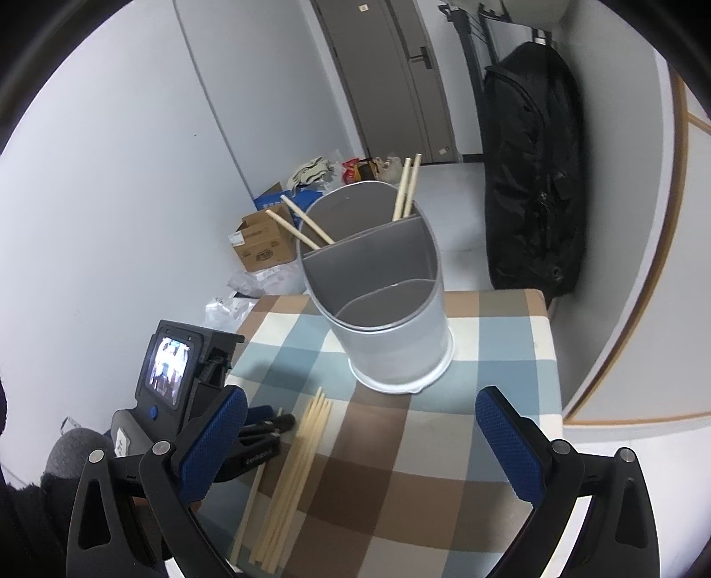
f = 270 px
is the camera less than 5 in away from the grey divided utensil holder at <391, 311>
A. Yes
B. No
B
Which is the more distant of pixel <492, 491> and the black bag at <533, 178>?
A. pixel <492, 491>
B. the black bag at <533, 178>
B
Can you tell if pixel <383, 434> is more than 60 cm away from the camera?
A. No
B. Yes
A
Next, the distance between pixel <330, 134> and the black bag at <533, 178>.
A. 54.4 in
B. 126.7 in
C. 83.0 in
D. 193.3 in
C
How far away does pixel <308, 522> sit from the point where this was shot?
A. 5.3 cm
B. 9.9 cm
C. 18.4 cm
C
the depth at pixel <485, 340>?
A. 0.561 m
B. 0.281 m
B
